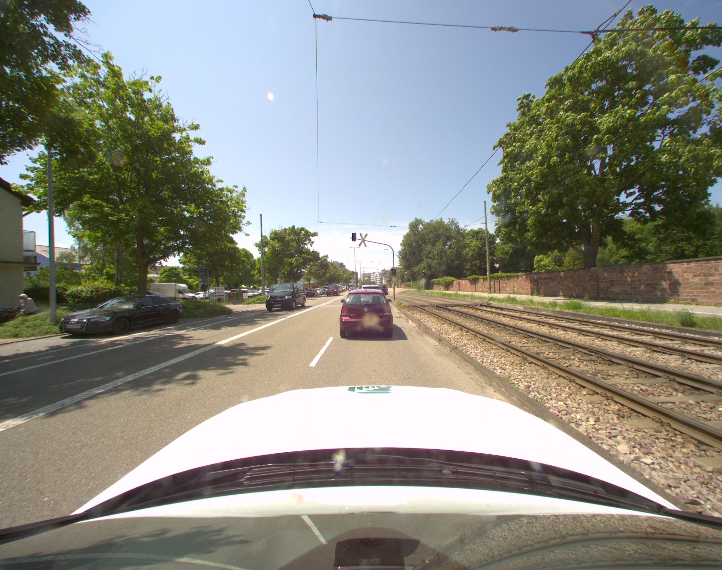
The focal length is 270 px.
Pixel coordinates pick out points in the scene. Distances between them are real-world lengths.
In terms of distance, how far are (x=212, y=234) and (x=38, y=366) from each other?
14107 millimetres

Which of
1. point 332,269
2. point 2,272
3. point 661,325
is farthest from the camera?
point 332,269

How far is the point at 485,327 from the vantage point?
9751mm

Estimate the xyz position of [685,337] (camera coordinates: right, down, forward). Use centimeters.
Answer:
(790, 132, 669)

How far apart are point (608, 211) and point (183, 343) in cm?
2360

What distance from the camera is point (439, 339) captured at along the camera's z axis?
287 inches

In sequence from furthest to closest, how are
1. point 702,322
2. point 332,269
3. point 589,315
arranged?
point 332,269
point 589,315
point 702,322

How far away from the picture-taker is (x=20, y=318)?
11.9 meters

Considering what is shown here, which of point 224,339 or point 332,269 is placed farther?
point 332,269

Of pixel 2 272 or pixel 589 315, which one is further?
pixel 2 272

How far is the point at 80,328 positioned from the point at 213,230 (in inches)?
332

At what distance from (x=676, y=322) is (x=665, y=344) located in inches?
87.2

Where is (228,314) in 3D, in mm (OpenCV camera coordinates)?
(-9310, 2113, 18307)

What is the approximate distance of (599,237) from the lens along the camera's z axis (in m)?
17.8

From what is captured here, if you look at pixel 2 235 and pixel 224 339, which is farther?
pixel 2 235

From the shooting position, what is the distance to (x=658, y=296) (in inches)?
536

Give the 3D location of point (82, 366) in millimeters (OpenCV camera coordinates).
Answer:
(-5903, 1720, 5623)

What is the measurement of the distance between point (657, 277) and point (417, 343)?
48.9 feet

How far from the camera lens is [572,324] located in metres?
9.81

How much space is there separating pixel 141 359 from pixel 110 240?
15.7 m

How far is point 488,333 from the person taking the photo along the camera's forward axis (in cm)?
847

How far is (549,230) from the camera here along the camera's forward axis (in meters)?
20.1

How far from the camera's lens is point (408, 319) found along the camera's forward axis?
12.5 metres
